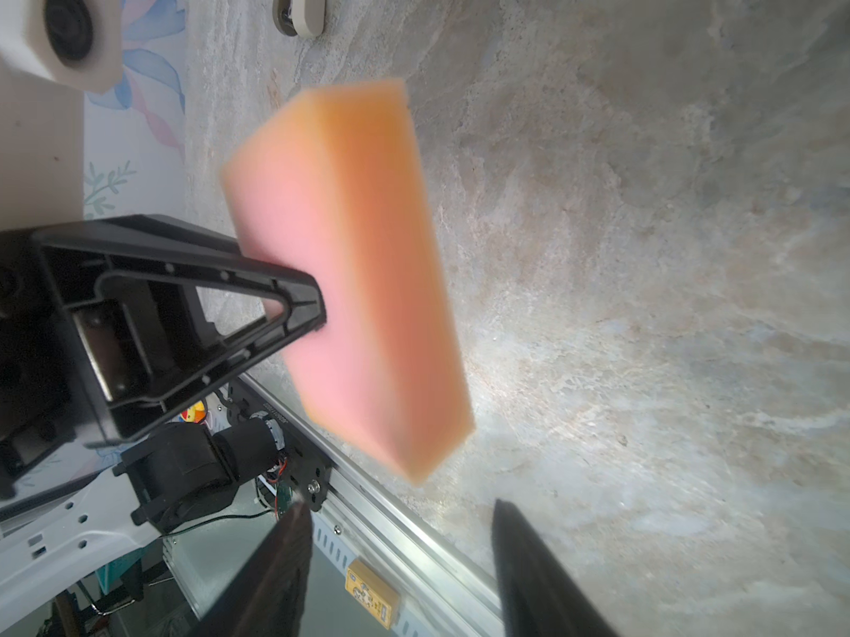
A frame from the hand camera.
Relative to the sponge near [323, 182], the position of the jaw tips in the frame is lower.
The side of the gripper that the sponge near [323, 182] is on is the left.
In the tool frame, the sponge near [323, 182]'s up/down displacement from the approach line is 7.5 cm up.
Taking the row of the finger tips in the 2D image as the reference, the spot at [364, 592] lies below it.
